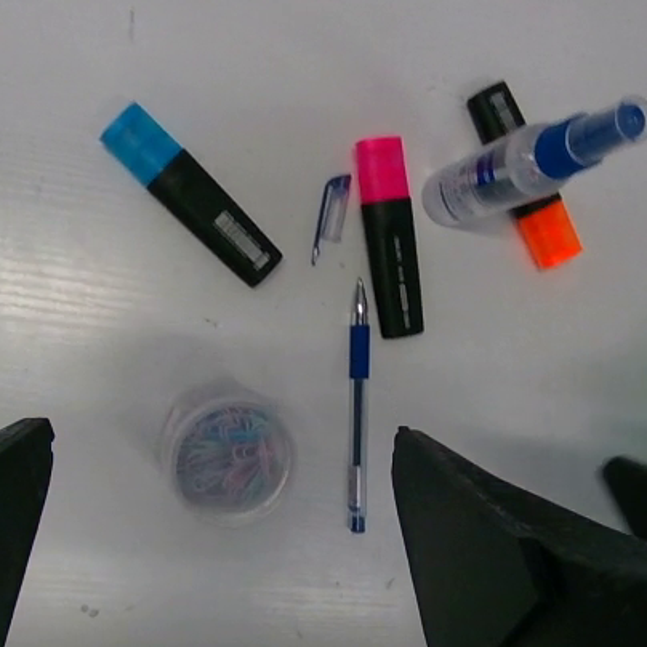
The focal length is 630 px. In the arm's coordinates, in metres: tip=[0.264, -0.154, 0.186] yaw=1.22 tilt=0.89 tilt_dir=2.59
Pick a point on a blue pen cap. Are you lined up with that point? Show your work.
Blue pen cap: at (135, 138)
Where the gripper would land if lowered straight down: (150, 395)
Gap right in the picture ~ -0.010 m
Gap up in the picture ~ 0.123 m
Picture right, in the arm's axes = (cos(yaw), sin(yaw)) = (cos(1.22), sin(1.22)) = (0.344, 0.939)
Picture up, in the arm's axes = (-sin(yaw), cos(yaw)) = (-0.939, 0.344)
Move = gap right * picture right + gap up * picture up = -0.010 * (0.344, 0.939) + 0.123 * (-0.939, 0.344) = (-0.119, 0.033) m
Goal = tip + move = (0.264, -0.154) + (-0.119, 0.033) = (0.145, -0.121) m
Distance to move = sqrt((-0.119)**2 + 0.033**2) = 0.123 m
Lined up (within 0.02 m)? 0.123 >= 0.02, so no
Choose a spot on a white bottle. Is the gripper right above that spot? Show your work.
White bottle: at (522, 168)
Where the gripper would land if lowered straight down: (150, 395)
Gap right in the picture ~ 0.148 m
Gap up in the picture ~ 0.101 m
Picture right, in the arm's axes = (cos(yaw), sin(yaw)) = (cos(1.22), sin(1.22)) = (0.344, 0.939)
Picture up, in the arm's axes = (-sin(yaw), cos(yaw)) = (-0.939, 0.344)
Move = gap right * picture right + gap up * picture up = 0.148 * (0.344, 0.939) + 0.101 * (-0.939, 0.344) = (-0.044, 0.174) m
Goal = tip + move = (0.264, -0.154) + (-0.044, 0.174) = (0.220, 0.020) m
Distance to move = sqrt((-0.044)**2 + 0.174**2) = 0.179 m
Lined up (within 0.02 m)? 0.179 >= 0.02, so no
